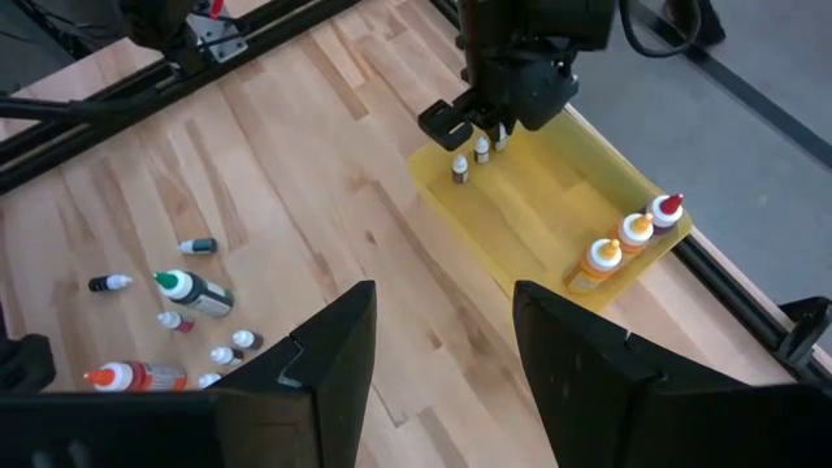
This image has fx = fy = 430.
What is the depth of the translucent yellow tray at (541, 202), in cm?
49.7
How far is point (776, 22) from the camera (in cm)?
160.9
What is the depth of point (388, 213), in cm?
53.1
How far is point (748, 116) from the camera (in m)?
1.47
